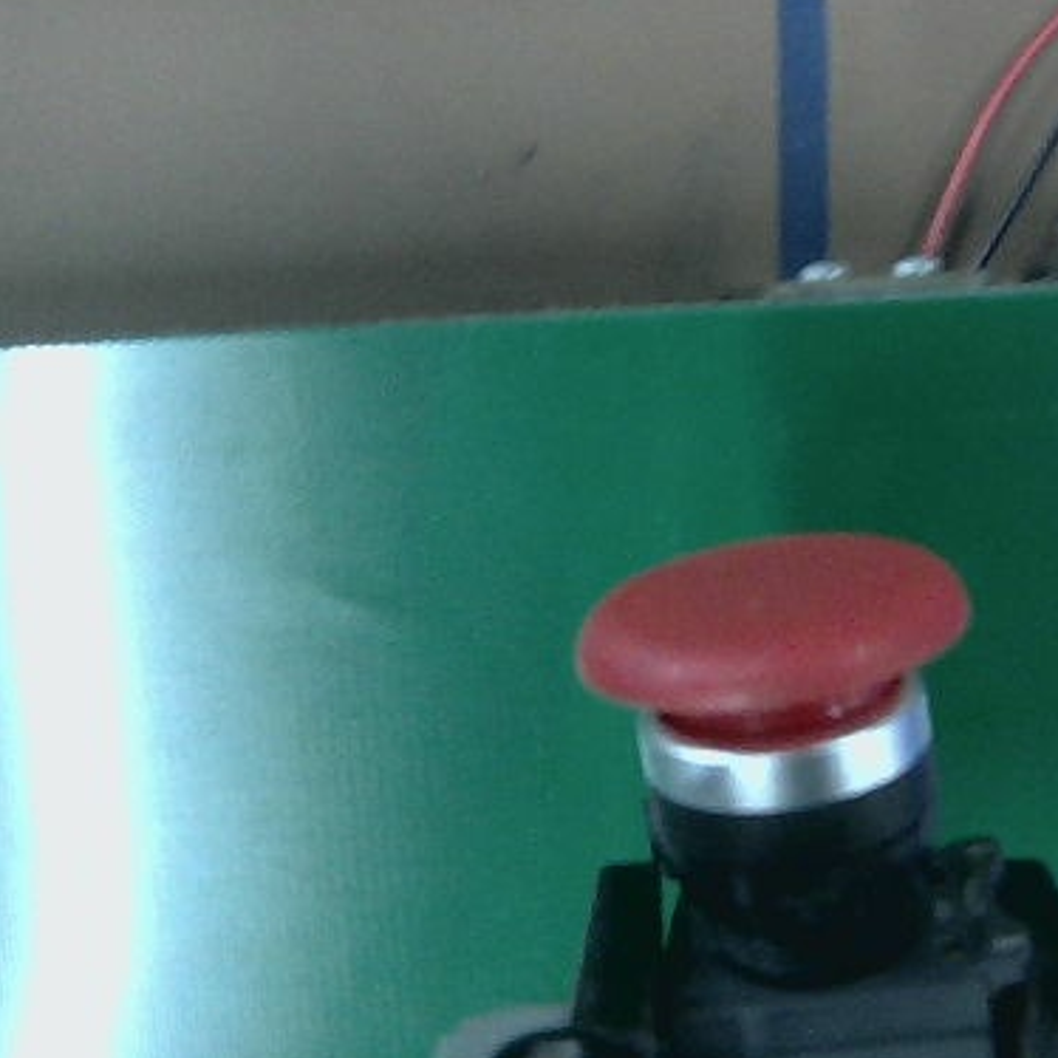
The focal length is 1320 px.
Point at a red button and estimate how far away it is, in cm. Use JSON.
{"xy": [759, 646], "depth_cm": 13.8}
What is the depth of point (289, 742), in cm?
20.6
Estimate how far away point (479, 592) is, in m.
0.204
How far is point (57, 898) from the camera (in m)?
0.207
